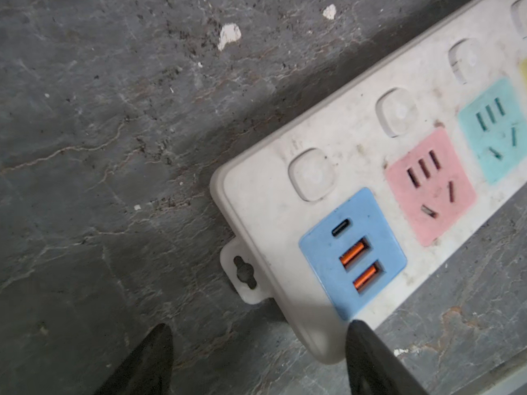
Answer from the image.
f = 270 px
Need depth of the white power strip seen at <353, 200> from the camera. 99 mm
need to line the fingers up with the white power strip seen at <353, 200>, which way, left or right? Right
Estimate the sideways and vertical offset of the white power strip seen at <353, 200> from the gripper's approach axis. Right: 35 mm, up: 39 mm
